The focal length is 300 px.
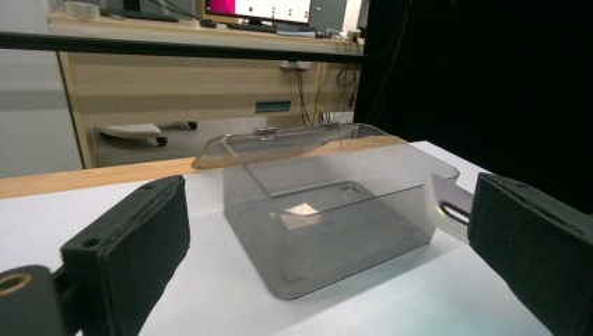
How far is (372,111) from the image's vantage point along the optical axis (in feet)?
5.198

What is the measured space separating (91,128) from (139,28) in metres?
0.473

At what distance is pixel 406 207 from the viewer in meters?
0.301

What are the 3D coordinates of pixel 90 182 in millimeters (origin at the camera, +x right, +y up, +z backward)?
(-296, -22, -433)

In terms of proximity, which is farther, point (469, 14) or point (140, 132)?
point (140, 132)

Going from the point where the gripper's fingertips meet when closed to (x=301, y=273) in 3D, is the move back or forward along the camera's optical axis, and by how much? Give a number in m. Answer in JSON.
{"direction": "forward", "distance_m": 0.152}

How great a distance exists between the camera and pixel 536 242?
0.232ft

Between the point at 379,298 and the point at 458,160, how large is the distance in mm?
463

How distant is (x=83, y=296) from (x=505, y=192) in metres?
0.100

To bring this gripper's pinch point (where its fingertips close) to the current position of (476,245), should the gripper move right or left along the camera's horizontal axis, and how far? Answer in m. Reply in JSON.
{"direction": "right", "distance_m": 0.044}

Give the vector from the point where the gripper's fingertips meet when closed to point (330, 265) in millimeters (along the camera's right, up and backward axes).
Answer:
(22, -83, -167)

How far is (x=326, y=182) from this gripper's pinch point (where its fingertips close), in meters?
0.370

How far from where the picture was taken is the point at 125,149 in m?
1.785

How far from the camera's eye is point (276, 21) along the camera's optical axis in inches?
69.36

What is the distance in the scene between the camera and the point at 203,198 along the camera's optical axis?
1.326 feet

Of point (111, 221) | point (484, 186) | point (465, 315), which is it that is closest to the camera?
point (111, 221)

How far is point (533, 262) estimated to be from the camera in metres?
0.072

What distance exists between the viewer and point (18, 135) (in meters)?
1.136

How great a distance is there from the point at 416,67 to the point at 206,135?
1386 mm

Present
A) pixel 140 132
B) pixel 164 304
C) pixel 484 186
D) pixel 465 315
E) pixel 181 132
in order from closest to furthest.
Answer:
pixel 484 186 → pixel 164 304 → pixel 465 315 → pixel 140 132 → pixel 181 132

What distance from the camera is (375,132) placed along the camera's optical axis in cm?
44.1

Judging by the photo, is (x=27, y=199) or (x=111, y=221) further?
(x=27, y=199)

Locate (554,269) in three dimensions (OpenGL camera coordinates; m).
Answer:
(0.057, -0.023, -0.066)

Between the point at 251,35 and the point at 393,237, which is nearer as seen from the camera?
the point at 393,237

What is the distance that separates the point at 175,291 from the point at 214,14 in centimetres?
168.8

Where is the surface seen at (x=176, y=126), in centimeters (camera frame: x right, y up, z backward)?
(-85.1, 29.2, -216.9)

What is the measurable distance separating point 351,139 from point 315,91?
1.318 metres
